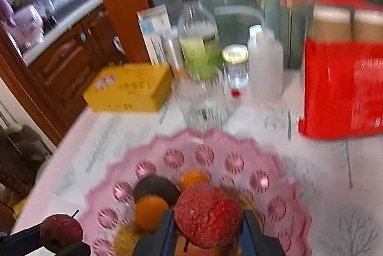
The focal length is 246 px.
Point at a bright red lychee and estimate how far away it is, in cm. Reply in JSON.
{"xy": [209, 215], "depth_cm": 9.9}
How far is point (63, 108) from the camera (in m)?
1.210
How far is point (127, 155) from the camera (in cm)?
33.2
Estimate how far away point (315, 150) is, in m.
0.363
